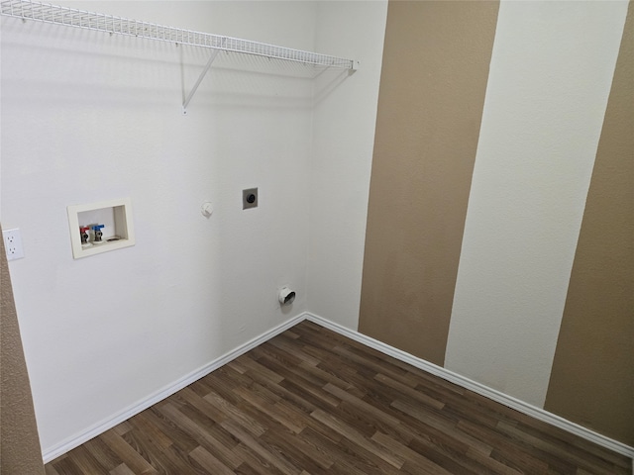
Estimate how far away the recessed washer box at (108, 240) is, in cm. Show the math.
Edges: (69, 233), (132, 225)
Physical size ≈ 29.7 cm
Size in pixels = √((132 − 69)² + (233 − 225)²) = 64 px
Focal length ≈ 430 px
Distance = focal length × physical size / size in pixels = 430 × 29.7 / 64 = 199.5 cm
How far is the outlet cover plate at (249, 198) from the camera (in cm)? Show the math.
Edges: (250, 188), (250, 208)
Physical size ≈ 12.8 cm
Size in pixels = 208 − 188 = 20 px
Distance = focal length × physical size / size in pixels = 430 × 12.8 / 20 = 275.2 cm
